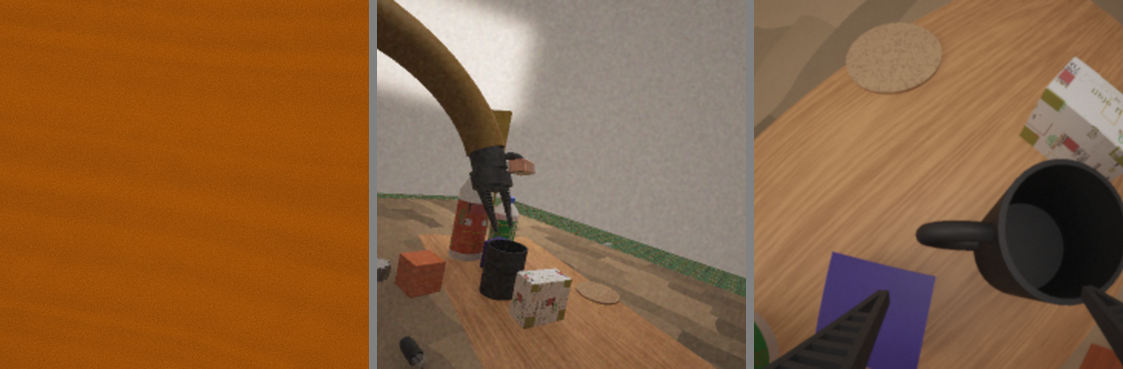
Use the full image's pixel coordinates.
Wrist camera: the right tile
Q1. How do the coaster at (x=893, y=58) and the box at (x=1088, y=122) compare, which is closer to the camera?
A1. Closer: the box

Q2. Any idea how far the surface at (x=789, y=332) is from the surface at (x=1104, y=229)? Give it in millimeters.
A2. ~217 mm

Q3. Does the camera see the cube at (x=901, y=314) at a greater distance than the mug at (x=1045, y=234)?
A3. no

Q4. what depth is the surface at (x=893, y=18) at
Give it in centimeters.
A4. That's 26.3 cm.

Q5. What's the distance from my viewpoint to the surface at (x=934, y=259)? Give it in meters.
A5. The surface at (x=934, y=259) sits about 0.192 m away.

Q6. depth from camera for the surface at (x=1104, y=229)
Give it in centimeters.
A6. Approximately 13.8 cm.

